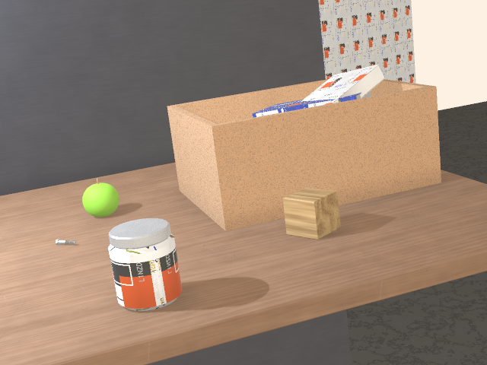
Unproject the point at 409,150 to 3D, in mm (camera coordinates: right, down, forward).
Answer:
(282, -54, 1220)

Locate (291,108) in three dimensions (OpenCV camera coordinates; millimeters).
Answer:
(85, -131, 1262)

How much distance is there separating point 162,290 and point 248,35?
3.070 ft

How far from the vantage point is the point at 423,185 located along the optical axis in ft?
4.082

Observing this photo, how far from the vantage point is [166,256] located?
871mm

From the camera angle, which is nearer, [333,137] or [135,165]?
[333,137]

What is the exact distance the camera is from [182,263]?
1.022m

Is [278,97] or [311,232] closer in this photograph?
[311,232]

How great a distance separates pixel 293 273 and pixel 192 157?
15.45 inches

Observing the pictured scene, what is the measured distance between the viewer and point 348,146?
46.47 inches

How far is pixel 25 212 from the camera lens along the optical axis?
55.01 inches

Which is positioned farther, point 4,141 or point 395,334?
point 395,334

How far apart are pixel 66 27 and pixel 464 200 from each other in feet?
2.964

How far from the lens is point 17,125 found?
1.541m

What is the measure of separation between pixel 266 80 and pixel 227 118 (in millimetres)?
337

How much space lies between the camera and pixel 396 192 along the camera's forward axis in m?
1.229

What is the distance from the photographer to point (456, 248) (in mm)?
954
